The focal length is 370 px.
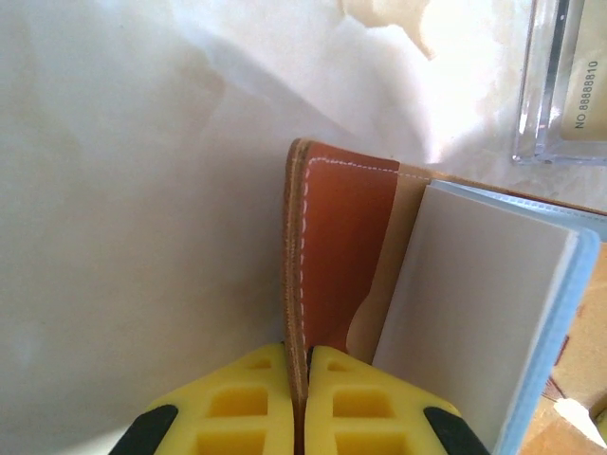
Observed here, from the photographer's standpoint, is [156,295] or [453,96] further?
[453,96]

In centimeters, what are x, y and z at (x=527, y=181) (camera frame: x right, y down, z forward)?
(10.4, -2.2, 16.7)

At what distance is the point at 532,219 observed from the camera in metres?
0.076

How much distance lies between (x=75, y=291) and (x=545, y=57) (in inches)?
6.82

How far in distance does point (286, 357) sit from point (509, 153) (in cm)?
12.7

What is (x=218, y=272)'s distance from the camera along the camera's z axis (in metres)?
0.086

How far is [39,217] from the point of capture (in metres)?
0.062

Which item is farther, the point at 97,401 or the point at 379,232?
the point at 379,232

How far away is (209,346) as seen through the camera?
91mm

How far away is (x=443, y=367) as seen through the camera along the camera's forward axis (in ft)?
0.309

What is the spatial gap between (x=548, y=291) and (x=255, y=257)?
6.2 centimetres

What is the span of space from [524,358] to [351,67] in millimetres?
75

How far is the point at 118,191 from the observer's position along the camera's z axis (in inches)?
2.68

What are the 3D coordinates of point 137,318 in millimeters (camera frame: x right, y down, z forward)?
(-34, 18, 78)

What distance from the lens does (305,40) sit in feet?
0.264

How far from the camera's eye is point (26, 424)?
0.071 metres

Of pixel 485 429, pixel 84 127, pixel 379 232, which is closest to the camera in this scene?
pixel 84 127

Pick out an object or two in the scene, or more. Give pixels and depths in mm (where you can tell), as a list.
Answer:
- clear box (560, 84)
- card holder (346, 227): 95 mm
